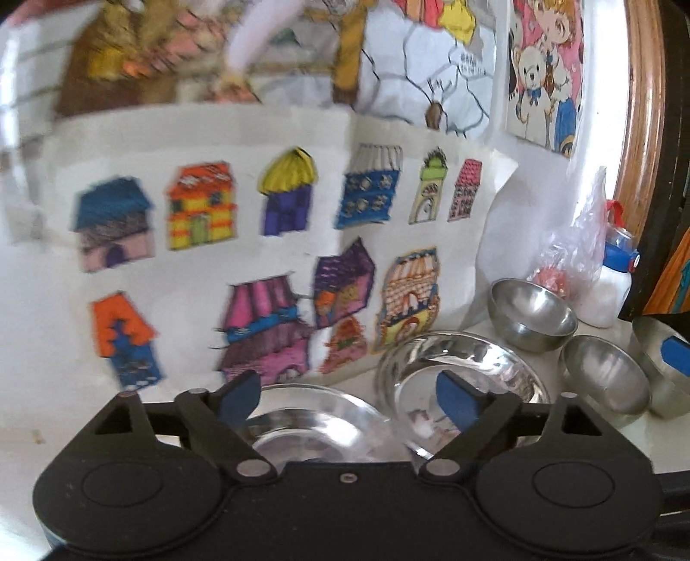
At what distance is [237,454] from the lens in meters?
0.06

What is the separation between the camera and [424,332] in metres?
0.33

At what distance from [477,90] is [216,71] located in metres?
0.22

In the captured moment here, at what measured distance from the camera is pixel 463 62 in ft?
0.69

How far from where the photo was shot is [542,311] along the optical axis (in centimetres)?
38.0

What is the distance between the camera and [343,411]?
0.26 meters

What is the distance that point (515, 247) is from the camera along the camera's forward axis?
0.39m

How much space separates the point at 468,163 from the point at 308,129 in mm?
166

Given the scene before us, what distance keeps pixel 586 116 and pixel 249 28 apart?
55.5 centimetres

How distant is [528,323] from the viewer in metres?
0.38

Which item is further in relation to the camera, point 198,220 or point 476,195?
point 476,195

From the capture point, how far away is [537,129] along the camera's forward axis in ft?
1.02

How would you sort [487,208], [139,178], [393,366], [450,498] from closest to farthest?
[450,498]
[139,178]
[393,366]
[487,208]

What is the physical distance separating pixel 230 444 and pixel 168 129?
15.5 centimetres

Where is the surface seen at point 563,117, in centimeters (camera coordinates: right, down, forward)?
(31.0, -25.9, 33.3)

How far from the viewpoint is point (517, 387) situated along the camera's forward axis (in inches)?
10.96

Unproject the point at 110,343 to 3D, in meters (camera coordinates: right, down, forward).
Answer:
(-0.154, 0.030, 0.167)

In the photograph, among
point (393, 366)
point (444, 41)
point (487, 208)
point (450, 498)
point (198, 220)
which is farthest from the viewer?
point (487, 208)

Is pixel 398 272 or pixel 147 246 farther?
pixel 398 272

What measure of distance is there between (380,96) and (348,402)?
0.23 metres

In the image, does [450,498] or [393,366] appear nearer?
[450,498]

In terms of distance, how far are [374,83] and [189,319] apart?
7.93 inches

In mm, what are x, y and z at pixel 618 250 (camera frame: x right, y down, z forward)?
(411, -71, 358)
